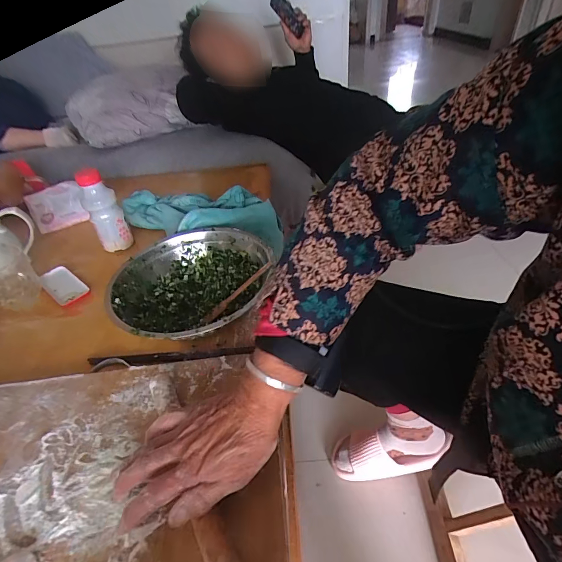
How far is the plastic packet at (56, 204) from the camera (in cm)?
76.9
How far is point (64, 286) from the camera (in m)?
0.620
